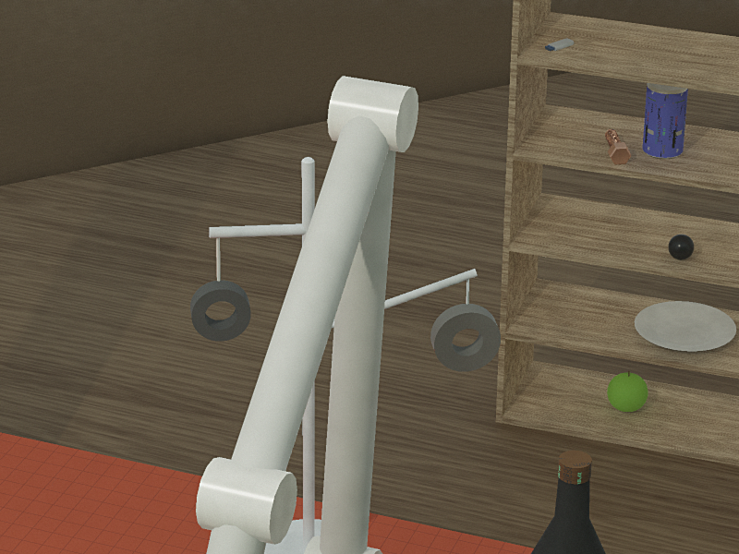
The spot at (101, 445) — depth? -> 13.4 ft.
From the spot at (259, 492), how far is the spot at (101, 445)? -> 7.4 ft.
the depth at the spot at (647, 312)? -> 13.5 ft.
